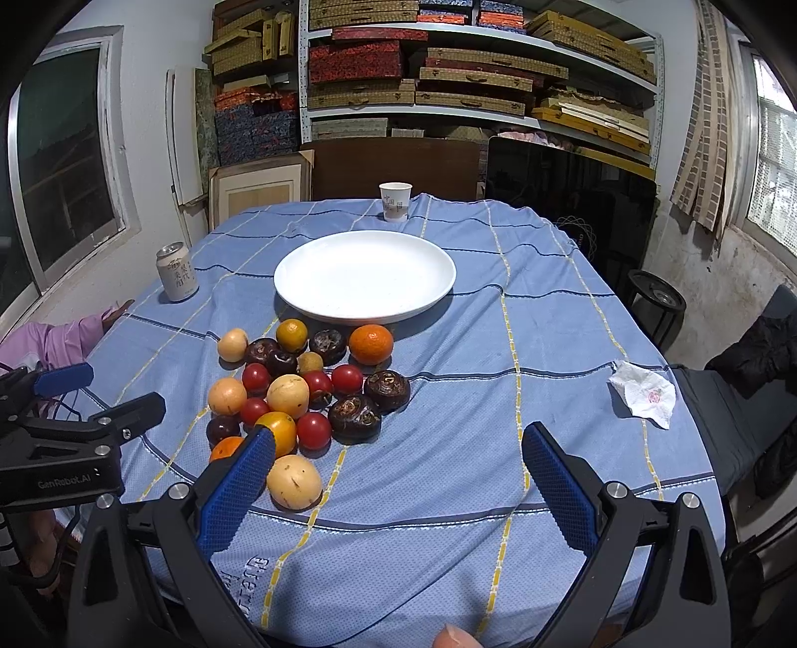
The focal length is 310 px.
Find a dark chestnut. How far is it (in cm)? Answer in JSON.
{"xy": [328, 343], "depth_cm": 32.4}
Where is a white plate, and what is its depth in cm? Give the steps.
Pixel: (349, 277)
Opposite edges: (274, 277), (455, 277)
Apparent size = 455 - 274 = 181 px
True size ≈ 25.0 cm
Distance from the camera = focal length * true size / apparent size = 310 * 25.0 / 181 = 42.8 cm
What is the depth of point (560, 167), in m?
1.15
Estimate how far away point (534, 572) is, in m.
0.15
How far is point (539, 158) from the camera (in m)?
1.14
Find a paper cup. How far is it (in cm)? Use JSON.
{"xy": [394, 192], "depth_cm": 61.7}
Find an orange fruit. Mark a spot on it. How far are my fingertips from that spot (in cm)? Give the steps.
Where the fingertips would meet: pixel (403, 424), depth ≈ 12.9 cm
Orange fruit: pixel (369, 343), depth ≈ 30.4 cm
Forward = object depth - fingertip depth = 30.4 - 12.9 = 17.5 cm
Right of the fingertips ≈ -3.2 cm
Down from the fingertips ≈ -3.3 cm
Total distance = sqrt(forward^2 + right^2 + down^2) = sqrt(17.5^2 + (-3.2)^2 + (-3.3)^2) = 18.1 cm
